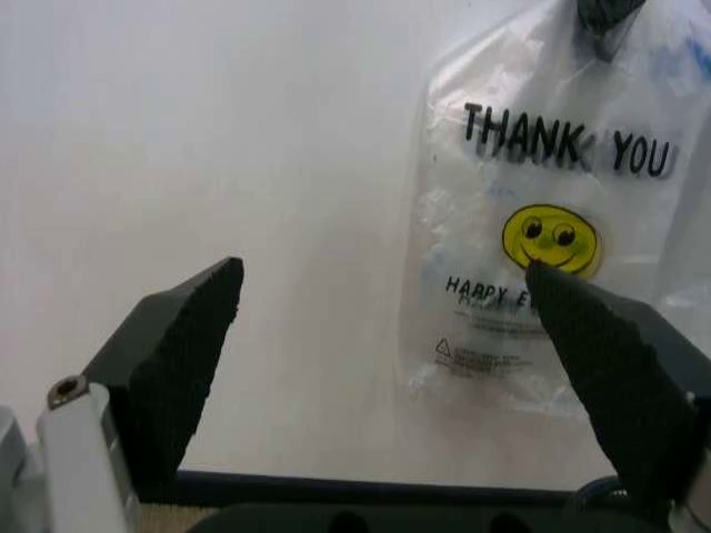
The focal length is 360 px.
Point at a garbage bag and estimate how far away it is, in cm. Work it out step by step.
Location: (544, 222)
Edge pixels: (414, 186), (677, 212)
Span in the image = sqrt((677 - 414)^2 + (212 - 186)^2) = 264 px
Real span: about 30.5 cm
Depth = focal length * real span / span in the image = 360 * 30.5 / 264 = 41.6 cm
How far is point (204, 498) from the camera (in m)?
0.57
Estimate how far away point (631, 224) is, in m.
0.42
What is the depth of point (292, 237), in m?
0.46
